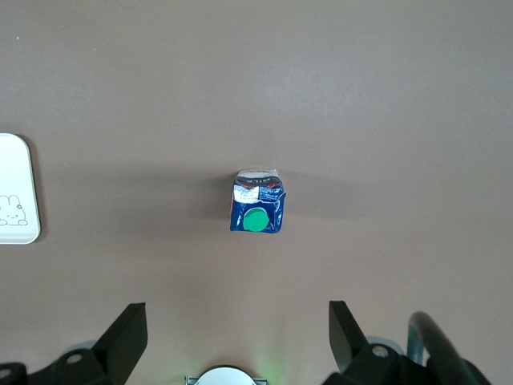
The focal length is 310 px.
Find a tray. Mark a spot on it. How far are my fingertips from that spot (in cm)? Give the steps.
Where the fingertips would meet: pixel (237, 306), depth ≈ 16.4 cm
Tray: pixel (12, 193), depth ≈ 60.6 cm
Ahead = object depth − fingertip depth = 60.6 − 16.4 = 44.2 cm
Right of the fingertips ≈ -47.4 cm
Down from the fingertips ≈ -6.0 cm
Straight-line distance = √(ahead² + right² + down²) = √(44.2² + (-47.4)² + (-6.0)²) = 65.1 cm
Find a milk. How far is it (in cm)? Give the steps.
Position in the image: (256, 210)
Opposite edges: (232, 198), (283, 202)
Size in the image = √((283 − 232)² + (202 − 198)²) = 51 px
True size ≈ 6.9 cm
Depth = focal length × true size ÷ size in the image = 310 × 6.9 ÷ 51 = 41.9 cm
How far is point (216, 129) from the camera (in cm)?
58.6
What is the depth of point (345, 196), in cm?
61.4
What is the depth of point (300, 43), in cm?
55.2
